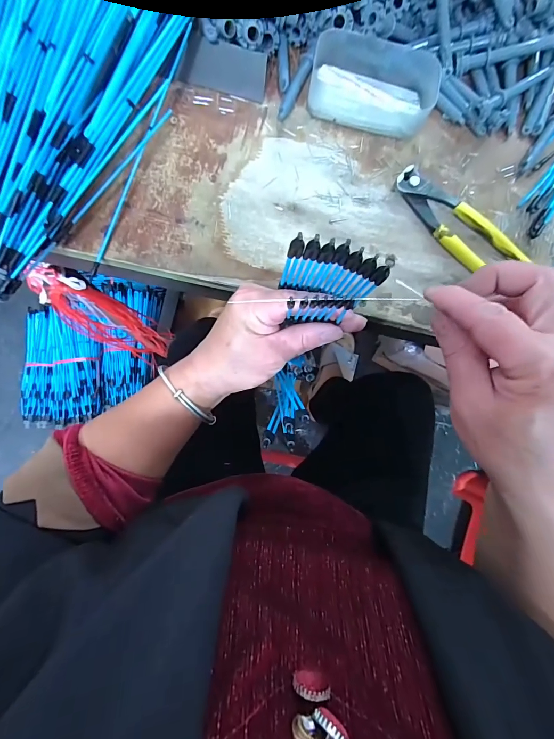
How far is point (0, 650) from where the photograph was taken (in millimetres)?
127

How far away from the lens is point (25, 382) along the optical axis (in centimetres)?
94.4

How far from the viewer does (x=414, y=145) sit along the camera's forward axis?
0.358 meters

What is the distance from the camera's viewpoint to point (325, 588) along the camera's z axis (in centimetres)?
18.6

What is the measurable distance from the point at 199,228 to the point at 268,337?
154mm

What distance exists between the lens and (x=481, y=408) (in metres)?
0.175

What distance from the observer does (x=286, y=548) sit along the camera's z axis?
7.97 inches

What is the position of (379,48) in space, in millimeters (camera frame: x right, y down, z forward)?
(100, -314, 341)

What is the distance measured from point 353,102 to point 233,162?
0.432 ft

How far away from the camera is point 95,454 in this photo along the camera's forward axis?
24.9 cm

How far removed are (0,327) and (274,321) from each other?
1195mm

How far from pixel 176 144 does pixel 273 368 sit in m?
0.250

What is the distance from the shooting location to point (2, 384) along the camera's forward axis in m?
1.091

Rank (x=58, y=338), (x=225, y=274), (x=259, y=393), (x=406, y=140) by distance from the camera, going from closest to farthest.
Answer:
(x=225, y=274)
(x=406, y=140)
(x=58, y=338)
(x=259, y=393)

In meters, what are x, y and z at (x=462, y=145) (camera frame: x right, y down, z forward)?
(0.193, -0.233, 0.363)

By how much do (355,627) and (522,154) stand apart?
45.8cm

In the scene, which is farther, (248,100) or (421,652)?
(248,100)

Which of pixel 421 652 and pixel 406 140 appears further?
pixel 406 140

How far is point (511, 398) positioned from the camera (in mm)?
165

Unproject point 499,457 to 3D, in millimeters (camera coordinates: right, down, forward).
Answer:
(114, 45, 179)

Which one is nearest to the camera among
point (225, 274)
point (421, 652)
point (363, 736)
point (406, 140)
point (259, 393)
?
point (363, 736)

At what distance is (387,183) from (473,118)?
0.110 m

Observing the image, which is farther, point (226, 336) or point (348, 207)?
point (348, 207)
